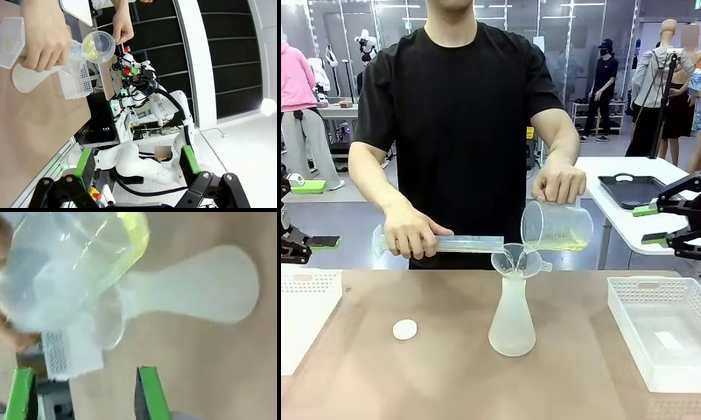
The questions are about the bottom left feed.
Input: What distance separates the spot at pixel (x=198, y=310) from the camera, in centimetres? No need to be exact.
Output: 44 centimetres.
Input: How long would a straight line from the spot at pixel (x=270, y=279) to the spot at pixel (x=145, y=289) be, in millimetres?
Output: 167 millimetres.
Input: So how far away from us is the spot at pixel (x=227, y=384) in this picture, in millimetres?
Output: 531 millimetres.
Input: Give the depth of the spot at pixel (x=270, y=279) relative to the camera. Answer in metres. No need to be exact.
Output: 0.45 metres.
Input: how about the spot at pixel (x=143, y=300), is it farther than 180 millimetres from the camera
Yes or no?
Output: Yes.
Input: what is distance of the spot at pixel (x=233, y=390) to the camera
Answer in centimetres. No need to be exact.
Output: 52 centimetres.
